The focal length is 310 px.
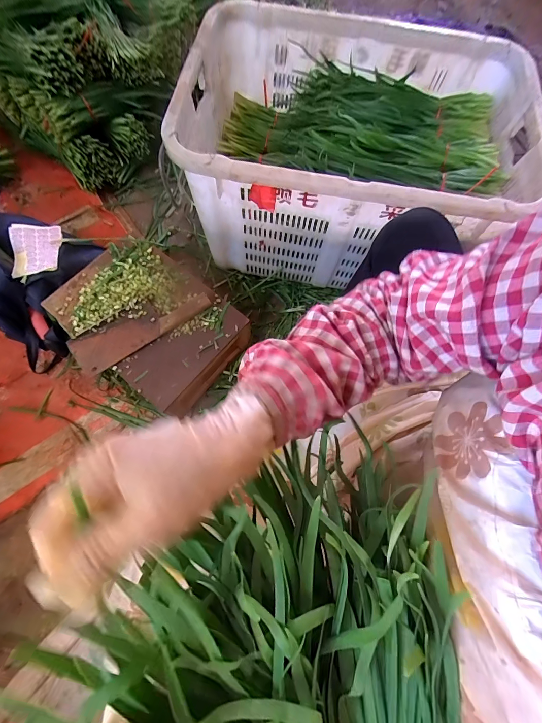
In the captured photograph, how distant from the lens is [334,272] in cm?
75.5

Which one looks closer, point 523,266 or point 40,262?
point 523,266

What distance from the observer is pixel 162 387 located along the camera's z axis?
0.62 m

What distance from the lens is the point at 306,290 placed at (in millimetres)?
828

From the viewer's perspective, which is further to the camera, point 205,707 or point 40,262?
point 40,262

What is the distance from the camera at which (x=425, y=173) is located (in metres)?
0.63

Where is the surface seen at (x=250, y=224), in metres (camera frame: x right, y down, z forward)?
(-0.042, -0.284, 0.637)

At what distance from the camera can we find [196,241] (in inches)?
33.53

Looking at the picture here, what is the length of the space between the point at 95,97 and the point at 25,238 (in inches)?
15.71

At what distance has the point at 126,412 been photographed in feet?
2.36

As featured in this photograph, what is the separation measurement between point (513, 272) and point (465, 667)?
0.24 meters

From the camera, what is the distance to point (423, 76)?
67.5 cm

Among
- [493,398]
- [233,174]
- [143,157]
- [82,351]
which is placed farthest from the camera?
[143,157]

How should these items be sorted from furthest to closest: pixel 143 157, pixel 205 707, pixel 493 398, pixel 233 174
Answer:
pixel 143 157
pixel 233 174
pixel 493 398
pixel 205 707

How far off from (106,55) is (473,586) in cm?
115.6

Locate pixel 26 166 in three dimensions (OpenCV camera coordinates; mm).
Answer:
(-710, -566, 888)

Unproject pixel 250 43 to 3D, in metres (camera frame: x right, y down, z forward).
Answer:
(-0.043, -0.681, 0.657)

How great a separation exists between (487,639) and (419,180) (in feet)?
2.41

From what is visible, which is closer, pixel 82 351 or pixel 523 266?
pixel 523 266

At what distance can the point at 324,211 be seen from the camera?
56.5cm

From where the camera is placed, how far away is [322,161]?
63.4 cm

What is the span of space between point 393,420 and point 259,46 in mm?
820

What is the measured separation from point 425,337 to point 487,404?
64 millimetres
